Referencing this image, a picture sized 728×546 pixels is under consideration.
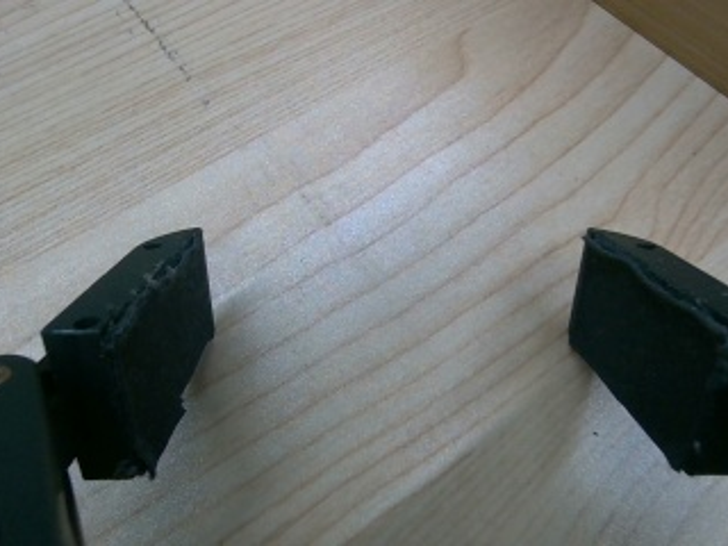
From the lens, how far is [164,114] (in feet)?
0.413

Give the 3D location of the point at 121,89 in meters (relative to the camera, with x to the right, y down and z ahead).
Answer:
(-0.064, -0.048, 0.129)

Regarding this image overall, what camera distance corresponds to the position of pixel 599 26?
5.60 inches

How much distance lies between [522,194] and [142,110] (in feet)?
0.321

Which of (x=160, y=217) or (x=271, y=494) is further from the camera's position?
(x=160, y=217)

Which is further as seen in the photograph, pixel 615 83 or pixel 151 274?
pixel 615 83

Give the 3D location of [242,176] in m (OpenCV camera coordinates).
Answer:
(-0.029, -0.023, 0.118)

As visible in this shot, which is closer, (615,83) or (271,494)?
(271,494)

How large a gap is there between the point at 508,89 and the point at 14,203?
0.412 ft

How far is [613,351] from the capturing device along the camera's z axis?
80 millimetres

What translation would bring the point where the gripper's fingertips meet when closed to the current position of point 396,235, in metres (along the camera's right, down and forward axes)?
(0.004, -0.004, 0.005)

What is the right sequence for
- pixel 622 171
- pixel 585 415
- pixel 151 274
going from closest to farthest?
pixel 151 274
pixel 585 415
pixel 622 171

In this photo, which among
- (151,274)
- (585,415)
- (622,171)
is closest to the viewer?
(151,274)

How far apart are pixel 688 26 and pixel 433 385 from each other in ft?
0.380

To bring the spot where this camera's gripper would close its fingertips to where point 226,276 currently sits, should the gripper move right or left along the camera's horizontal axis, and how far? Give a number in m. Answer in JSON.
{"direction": "left", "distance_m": 0.034}

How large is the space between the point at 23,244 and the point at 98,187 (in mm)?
20

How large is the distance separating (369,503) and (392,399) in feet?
0.064

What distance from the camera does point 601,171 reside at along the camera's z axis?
121 mm

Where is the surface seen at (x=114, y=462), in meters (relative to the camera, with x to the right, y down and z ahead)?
(-0.034, 0.026, 0.067)

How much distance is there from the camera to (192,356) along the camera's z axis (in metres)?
0.087

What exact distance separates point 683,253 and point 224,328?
0.339 ft

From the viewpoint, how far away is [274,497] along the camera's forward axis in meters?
0.090

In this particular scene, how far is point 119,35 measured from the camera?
0.450 ft

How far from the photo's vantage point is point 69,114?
125 mm

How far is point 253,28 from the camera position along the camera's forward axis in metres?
0.139

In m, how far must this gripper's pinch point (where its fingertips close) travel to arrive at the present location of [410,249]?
0.008

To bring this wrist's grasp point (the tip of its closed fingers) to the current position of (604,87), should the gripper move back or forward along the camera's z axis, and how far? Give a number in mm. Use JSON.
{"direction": "forward", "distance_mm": 25}
